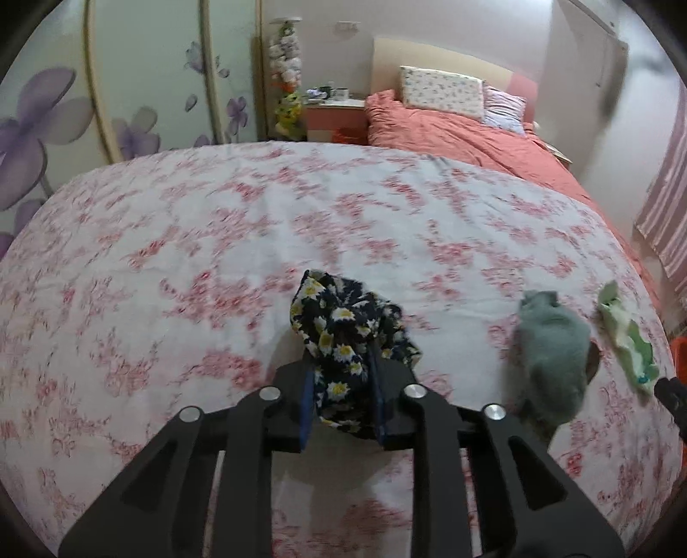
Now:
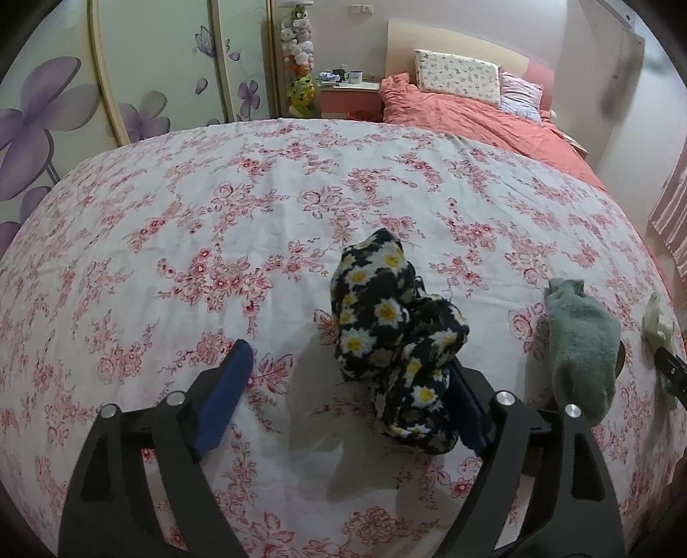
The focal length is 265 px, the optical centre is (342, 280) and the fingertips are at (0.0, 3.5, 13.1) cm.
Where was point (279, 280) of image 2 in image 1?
[277, 300]
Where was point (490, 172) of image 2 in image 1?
[470, 192]
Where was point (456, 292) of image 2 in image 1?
[434, 308]
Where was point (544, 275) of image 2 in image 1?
[520, 288]
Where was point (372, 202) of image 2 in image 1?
[358, 226]
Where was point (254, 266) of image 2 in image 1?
[253, 287]
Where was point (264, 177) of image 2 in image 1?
[257, 201]
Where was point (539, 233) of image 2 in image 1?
[516, 248]
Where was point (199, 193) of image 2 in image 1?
[195, 216]
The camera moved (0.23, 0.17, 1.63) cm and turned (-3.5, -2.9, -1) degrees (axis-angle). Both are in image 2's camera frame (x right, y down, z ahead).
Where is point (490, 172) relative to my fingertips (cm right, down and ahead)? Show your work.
Match in image 1: (470, 192)
Lens distortion: too large to triangulate
Depth ≈ 22.9 cm
Right of the camera ≈ 15.5 cm
Down from the camera ≈ -11.3 cm
Offset = (right, down, depth) - fingertips = (15.5, -11.3, 22.9) - (0.0, 3.5, 13.1) = (15.5, -14.8, 9.8) cm
Between the fingers? no
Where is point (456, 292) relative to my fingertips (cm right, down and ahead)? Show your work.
Match in image 1: (434, 308)
Lens distortion: small
With the camera's turn undone = (434, 308) rotated by (3.5, 2.9, 1) degrees = (448, 294)
Parallax in x = 448 - 456 = -8 px, too small to triangulate
Depth ≈ 13.9 cm
Right of the camera ≈ 6.4 cm
Down from the camera ≈ 0.7 cm
Offset = (right, down, depth) - fingertips = (6.4, 0.7, 13.9) - (0.0, 3.5, 13.1) = (6.4, -2.8, 0.8) cm
Between the fingers? no
